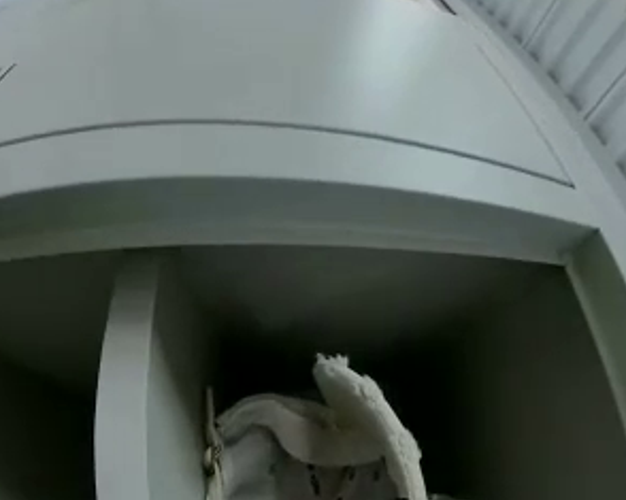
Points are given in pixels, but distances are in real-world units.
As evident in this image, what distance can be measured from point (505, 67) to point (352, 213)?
0.777 feet

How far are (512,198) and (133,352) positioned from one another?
17.1 centimetres

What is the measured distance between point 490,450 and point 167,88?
0.284 meters

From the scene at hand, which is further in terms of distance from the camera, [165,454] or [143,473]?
[165,454]

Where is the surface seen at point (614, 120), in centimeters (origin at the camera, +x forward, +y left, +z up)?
(98.2, -117.2, 65.1)

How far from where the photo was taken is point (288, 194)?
0.118m

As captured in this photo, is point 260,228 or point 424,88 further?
point 424,88

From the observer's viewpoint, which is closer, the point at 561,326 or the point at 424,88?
the point at 561,326

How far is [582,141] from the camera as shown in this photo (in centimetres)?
100.1

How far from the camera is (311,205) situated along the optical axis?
120 millimetres

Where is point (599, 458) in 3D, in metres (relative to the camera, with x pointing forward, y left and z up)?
(0.092, -0.136, -0.098)

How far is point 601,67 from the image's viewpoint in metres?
1.049

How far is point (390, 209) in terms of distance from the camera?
12.3cm

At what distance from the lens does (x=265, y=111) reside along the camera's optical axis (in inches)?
5.39

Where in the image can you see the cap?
(373, 435)

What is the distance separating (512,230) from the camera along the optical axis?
12.9cm

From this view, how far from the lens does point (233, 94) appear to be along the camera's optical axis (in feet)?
0.468
